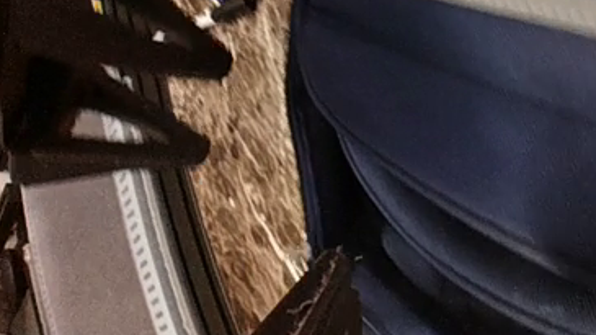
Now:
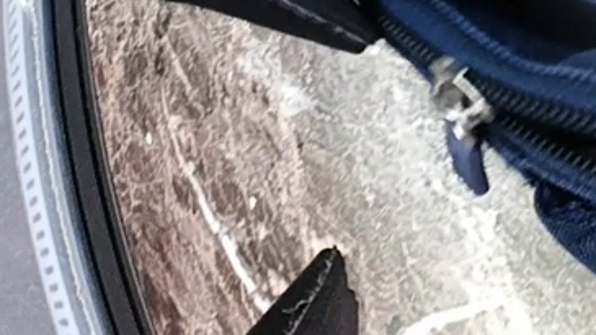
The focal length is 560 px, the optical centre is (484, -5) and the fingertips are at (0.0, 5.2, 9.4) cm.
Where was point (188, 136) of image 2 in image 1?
[259, 197]
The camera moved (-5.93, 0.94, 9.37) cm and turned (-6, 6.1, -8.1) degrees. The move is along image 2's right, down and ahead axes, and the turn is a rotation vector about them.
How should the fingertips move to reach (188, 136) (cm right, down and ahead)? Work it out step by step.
Match in image 1: (259, 197)
Lens distortion: too large to triangulate
Estimated depth ≈ 19.9 cm
Right of the camera ≈ -11.9 cm
Down from the camera ≈ 5.6 cm
From the fingertips = (right, down, depth) - fingertips = (-11.9, 5.6, 19.9) - (0.0, 5.2, 9.4) = (-11.9, 0.4, 10.5) cm
Between the fingers? no
